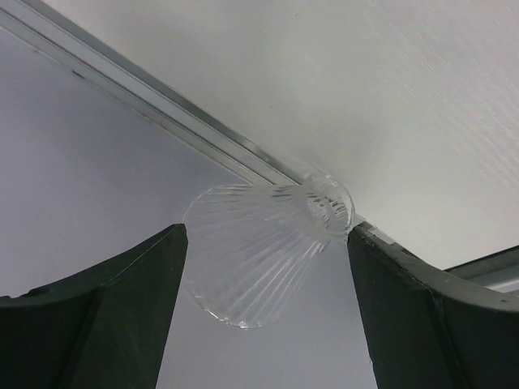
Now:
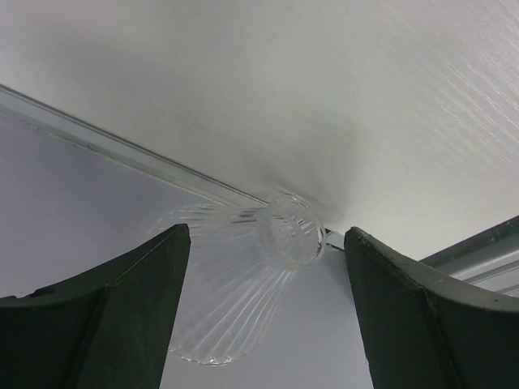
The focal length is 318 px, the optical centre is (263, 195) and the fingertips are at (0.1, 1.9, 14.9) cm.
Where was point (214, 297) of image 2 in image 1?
[247, 264]
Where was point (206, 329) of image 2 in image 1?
[238, 294]
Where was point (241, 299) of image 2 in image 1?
[272, 268]
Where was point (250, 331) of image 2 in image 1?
[279, 300]
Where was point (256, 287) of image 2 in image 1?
[287, 257]
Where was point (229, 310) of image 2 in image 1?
[260, 278]
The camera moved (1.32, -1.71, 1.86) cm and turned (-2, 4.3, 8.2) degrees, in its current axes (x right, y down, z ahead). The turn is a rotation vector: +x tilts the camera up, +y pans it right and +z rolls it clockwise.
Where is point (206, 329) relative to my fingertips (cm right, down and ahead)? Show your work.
In image 1: (238, 294)
Lens distortion: small
With the camera's turn undone = (238, 294) rotated by (2, -4.3, -8.2) degrees = (228, 287)
Parallax in y = 287 - 329 = -42 px
Pixels from centre = 287 - 195 = 92 px
Depth = (focal length × move down - pixels from centre × move ahead) / parallax = (318 × (-1.71) - 92 × 1.86) / (-42) = (-543.78 - 171.12) / (-42) = -714.9 / (-42) = 17.0 cm
Right of the camera = (x - centre x) × depth / focal length = (206 - 263) × 17.0 / 318 = -3.0 cm
Down from the camera = (y - centre y) × depth / focal length = (329 - 195) × 17.0 / 318 = 7.2 cm
From the fingertips = (right, down, depth) - fingertips = (-3.0, 7.2, 17.0) - (0.1, 1.9, 14.9) = (-3.1, 5.3, 2.1) cm
If I closed now, would that point be between the fingertips? no
